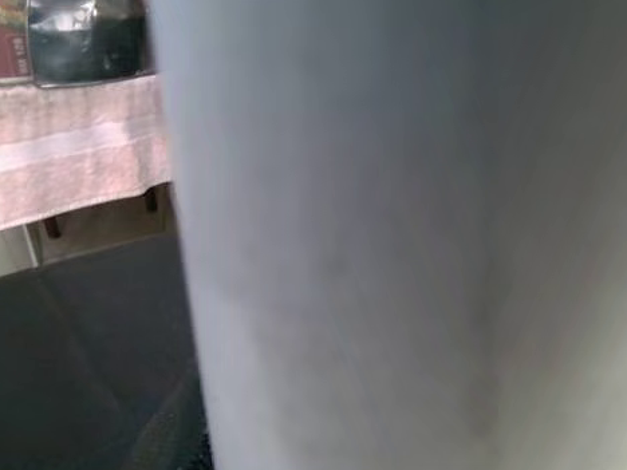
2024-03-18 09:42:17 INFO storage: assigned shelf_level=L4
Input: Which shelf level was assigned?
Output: L4
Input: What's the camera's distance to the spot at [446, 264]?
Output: approx. 47mm
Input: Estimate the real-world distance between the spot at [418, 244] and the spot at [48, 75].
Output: approx. 920mm
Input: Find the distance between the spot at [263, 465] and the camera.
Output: approx. 61mm
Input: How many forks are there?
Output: none
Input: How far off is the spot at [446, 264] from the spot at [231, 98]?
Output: approx. 24mm
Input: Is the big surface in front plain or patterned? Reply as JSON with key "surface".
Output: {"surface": "plain"}
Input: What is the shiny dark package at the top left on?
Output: The shiny dark package is on a pink cloth.
